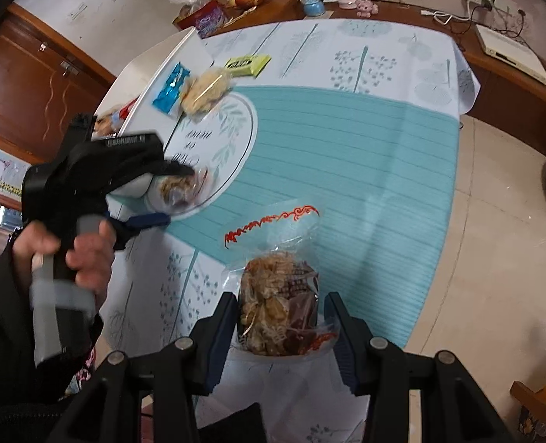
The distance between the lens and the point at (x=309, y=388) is sixteen centimetres.
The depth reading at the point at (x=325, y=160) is twenty-one centimetres.
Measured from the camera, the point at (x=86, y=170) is twelve centimetres away.
